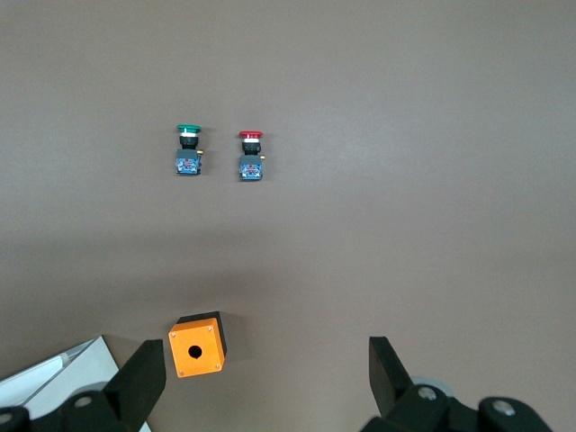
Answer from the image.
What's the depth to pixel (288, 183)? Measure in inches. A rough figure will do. 23 inches
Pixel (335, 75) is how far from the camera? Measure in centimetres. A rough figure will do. 57 centimetres
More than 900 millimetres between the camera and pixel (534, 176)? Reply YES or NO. NO
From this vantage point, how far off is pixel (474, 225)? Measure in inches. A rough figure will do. 24 inches
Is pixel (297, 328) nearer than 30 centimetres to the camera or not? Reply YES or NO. NO
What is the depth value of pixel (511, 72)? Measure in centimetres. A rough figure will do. 57 centimetres
